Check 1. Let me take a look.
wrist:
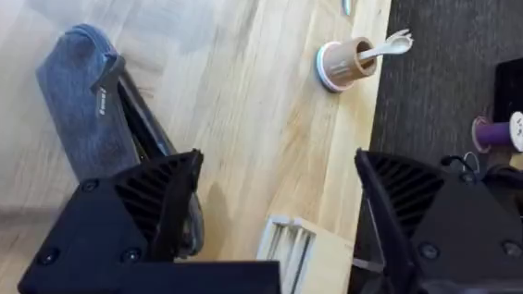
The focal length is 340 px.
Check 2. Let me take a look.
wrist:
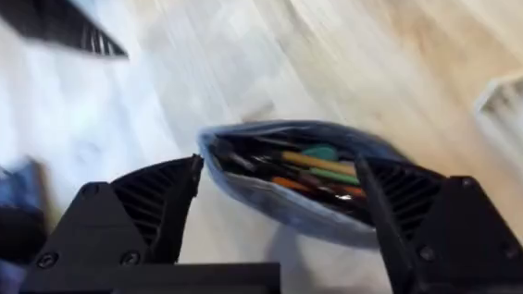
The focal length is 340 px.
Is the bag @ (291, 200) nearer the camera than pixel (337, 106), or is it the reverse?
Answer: the bag @ (291, 200)
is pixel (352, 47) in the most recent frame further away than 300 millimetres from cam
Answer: yep
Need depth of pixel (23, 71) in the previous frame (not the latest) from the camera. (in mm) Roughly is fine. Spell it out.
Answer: three hundred twenty-two millimetres
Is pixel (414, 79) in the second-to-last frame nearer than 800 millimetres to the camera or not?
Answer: nope
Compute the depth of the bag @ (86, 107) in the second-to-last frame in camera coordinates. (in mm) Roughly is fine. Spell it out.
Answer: two hundred eighty-one millimetres
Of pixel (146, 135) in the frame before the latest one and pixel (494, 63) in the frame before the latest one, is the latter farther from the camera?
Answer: yep
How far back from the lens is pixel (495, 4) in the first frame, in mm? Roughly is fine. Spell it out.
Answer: two thousand seven hundred thirty-one millimetres
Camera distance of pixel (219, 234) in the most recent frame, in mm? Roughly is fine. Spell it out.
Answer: three hundred eighty-nine millimetres
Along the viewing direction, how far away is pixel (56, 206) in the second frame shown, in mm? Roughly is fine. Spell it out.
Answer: four hundred sixty-three millimetres
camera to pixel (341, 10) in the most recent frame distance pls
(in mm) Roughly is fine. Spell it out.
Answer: four hundred fifty-two millimetres
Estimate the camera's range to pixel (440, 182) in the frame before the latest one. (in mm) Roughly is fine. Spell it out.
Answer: one hundred thirty-nine millimetres
